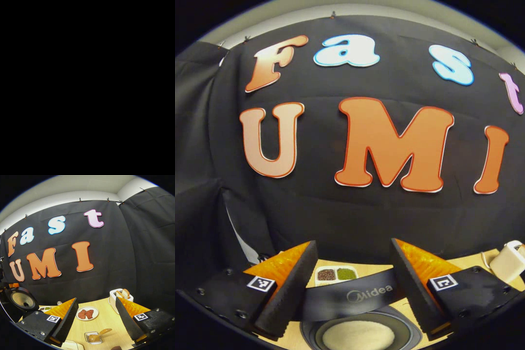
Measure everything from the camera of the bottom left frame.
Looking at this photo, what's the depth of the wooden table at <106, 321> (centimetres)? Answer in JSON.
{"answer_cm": 37.9}
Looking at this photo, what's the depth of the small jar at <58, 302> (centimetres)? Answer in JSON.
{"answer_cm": 49.0}
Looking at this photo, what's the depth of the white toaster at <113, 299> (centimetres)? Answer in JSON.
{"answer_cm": 47.4}
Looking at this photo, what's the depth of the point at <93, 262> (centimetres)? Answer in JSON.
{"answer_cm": 72.8}
